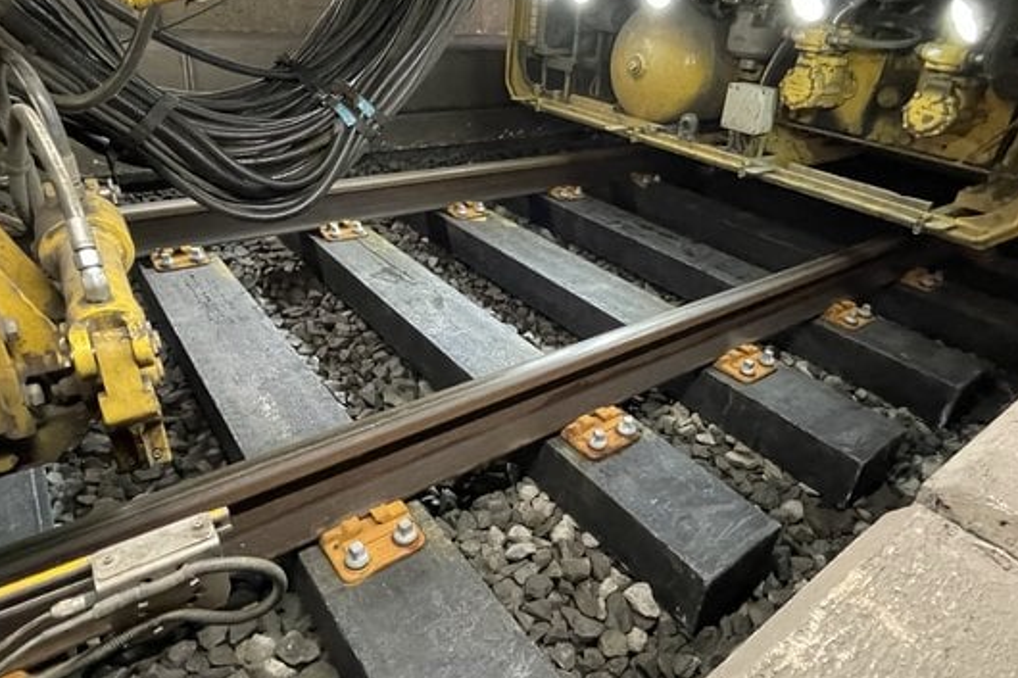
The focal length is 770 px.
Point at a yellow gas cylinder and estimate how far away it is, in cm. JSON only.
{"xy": [669, 64], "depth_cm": 262.1}
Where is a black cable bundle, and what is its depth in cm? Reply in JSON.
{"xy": [283, 98], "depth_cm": 184.8}
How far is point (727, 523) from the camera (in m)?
1.341
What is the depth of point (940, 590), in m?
0.863
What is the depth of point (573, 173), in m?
2.740
